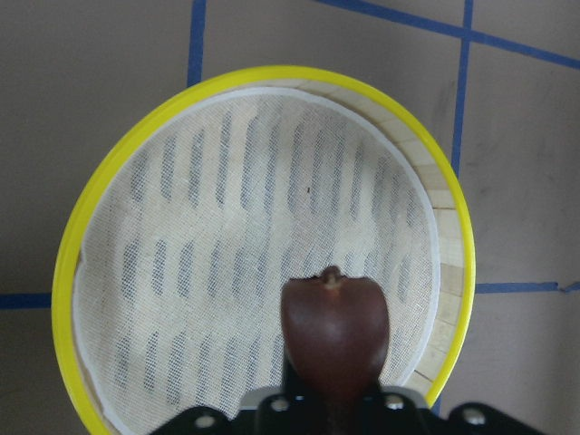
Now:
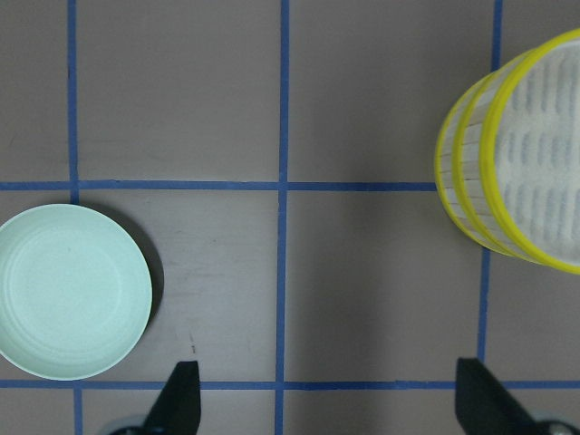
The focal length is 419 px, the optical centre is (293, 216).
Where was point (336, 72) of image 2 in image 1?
out of view
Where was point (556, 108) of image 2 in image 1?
[244, 198]
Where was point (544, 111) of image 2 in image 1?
[221, 204]
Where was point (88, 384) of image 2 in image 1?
out of view
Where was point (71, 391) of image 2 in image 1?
out of view
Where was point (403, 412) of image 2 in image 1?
out of view
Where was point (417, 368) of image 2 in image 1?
out of view
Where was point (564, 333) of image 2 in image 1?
out of view
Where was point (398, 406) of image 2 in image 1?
out of view
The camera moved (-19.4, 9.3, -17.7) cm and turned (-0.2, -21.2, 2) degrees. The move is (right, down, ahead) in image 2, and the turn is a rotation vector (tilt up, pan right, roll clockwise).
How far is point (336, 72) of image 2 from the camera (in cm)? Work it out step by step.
In image 1: out of view, so can't triangulate
Depth ≈ 48.2 cm
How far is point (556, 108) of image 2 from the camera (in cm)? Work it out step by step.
In image 1: (244, 198)
Lens distortion: small
With the camera's turn undone = (244, 198) rotated by (0.2, 21.2, -2) degrees = (401, 195)
Parallax in x = 401 - 556 = -155 px
Pixels from centre = 401 - 293 = 108 px
Depth = (focal length * move right - pixels from centre * move ahead) / parallax = (419 * (-19.4) - 108 * (-17.7)) / (-155) = (-8128.6 - (-1911.6)) / (-155) = -6217 / (-155) = 40.1 cm
